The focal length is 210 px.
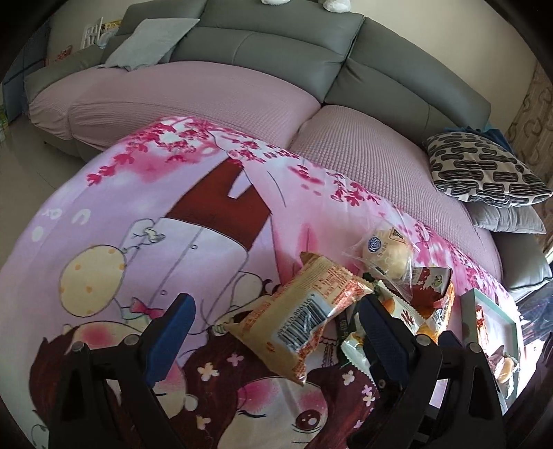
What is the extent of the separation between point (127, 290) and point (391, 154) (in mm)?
539

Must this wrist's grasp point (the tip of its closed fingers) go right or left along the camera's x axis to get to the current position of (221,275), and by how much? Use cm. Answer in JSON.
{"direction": "left", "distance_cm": 4.0}

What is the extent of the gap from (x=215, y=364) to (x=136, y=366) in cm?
8.2

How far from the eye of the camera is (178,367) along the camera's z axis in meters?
0.111

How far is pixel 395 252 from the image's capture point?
0.173m

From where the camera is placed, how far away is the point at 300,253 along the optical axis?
0.581 ft

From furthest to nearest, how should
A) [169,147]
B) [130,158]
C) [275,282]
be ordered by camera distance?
[169,147] > [130,158] > [275,282]

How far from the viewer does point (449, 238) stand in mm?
323

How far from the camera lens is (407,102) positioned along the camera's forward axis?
0.595m

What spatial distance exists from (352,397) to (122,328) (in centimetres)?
18.0

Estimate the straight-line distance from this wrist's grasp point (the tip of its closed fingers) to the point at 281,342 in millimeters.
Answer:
33

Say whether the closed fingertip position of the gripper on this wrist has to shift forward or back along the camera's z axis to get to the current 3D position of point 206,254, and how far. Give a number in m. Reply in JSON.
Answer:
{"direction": "forward", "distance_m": 0.026}

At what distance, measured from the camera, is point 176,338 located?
0.082 meters

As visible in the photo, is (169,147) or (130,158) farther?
(169,147)

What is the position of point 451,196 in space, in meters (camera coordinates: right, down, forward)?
(0.445, -0.105, 0.391)

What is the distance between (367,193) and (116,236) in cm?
31.4

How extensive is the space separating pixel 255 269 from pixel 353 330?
0.091m

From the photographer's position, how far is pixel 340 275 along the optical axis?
139mm

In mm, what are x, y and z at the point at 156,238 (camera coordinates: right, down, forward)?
(-94, 1, 149)

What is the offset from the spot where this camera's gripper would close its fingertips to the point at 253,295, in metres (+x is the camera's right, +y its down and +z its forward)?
(-0.016, 0.008, 0.023)

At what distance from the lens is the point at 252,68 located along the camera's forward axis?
2.082ft

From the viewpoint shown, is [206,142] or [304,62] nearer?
[206,142]

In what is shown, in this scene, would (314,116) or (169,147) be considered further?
(314,116)

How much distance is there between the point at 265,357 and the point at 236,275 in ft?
0.214

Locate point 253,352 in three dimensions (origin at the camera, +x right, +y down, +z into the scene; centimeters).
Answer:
(-1.6, 8.1, 13.4)

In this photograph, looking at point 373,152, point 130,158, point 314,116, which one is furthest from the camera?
point 314,116

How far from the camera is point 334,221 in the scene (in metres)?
0.231
